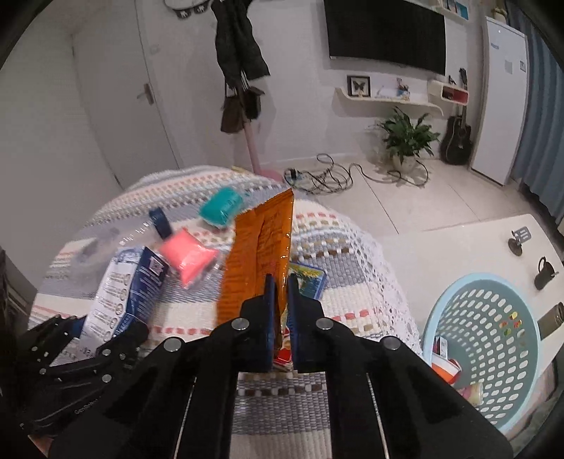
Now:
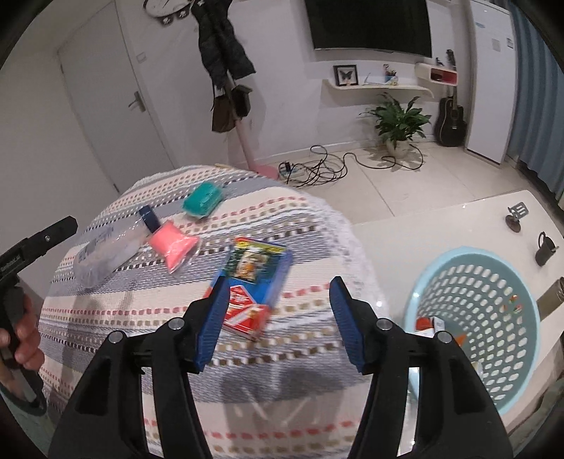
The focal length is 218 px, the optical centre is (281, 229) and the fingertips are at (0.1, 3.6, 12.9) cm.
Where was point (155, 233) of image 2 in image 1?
[168, 240]
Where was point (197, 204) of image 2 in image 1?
[217, 212]
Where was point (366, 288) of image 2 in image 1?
[399, 316]
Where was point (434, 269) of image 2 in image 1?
[450, 295]
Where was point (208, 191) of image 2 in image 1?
[229, 198]
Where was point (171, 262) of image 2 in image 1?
[186, 276]
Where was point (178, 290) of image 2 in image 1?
[194, 308]
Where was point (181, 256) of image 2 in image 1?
[198, 270]
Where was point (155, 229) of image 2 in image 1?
[167, 235]
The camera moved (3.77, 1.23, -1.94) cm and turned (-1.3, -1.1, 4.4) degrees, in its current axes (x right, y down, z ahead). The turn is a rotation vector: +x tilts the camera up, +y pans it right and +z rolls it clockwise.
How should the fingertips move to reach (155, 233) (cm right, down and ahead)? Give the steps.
Same point in image 1: (168, 240)
Lens distortion: too large to triangulate
Depth by eye ≈ 24.0 cm
Right of the camera ≈ -15.8 cm
Down from the camera ≈ 0.5 cm
From the fingertips = (right, down, depth) - fingertips = (-15.8, 0.5, 24.0) - (0.1, 3.6, 12.9) = (-15.9, -3.1, 11.1) cm
Between the fingers? no
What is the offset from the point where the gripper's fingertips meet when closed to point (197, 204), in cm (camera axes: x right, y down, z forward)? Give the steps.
Same point in image 1: (217, 212)
Lens distortion: too large to triangulate
Depth by eye ≈ 26.8 cm
Right of the camera ≈ -11.0 cm
Down from the camera ≈ -3.3 cm
From the fingertips = (right, down, depth) - fingertips = (-11.0, -3.3, 26.8) - (0.1, 3.6, 12.9) = (-11.1, -6.9, 13.9) cm
Between the fingers? no
